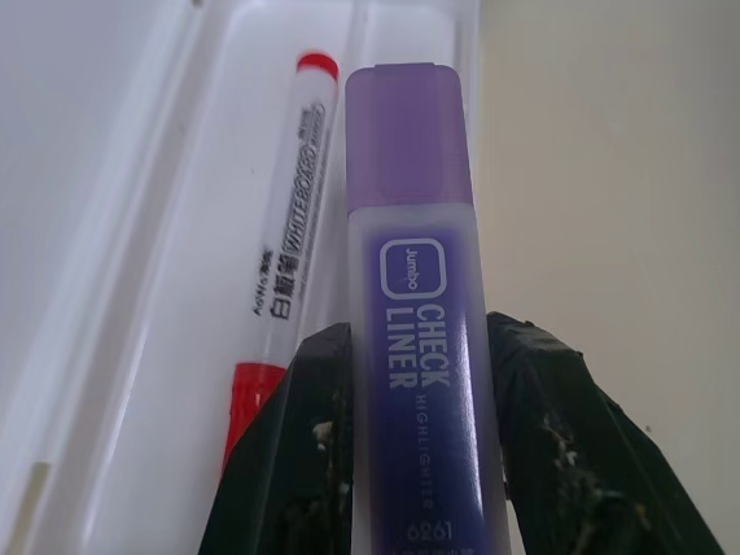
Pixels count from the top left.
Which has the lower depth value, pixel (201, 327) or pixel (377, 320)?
pixel (377, 320)

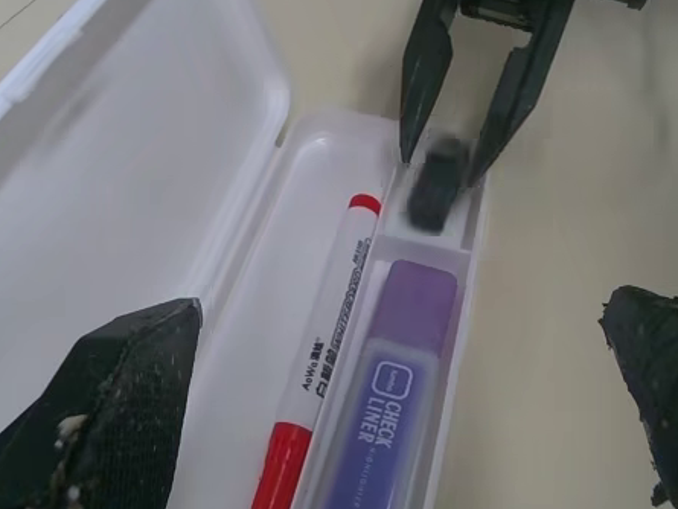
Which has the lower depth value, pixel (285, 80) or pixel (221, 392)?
pixel (221, 392)

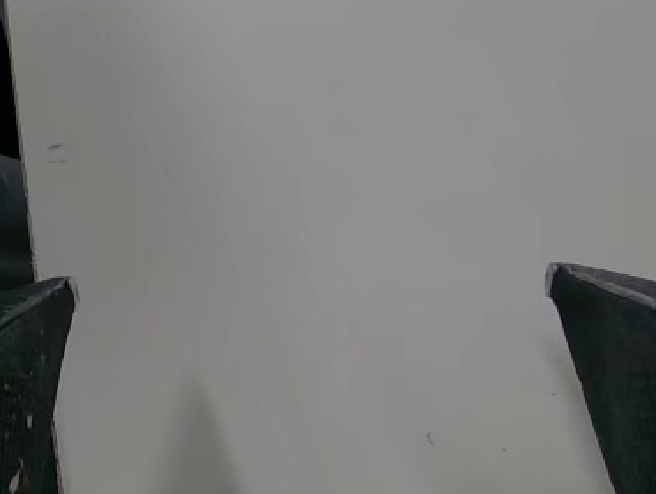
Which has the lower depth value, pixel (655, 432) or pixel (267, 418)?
pixel (655, 432)

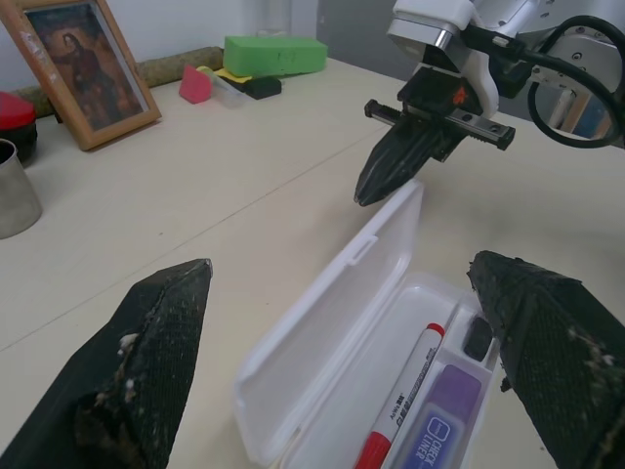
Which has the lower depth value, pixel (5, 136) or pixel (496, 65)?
pixel (496, 65)

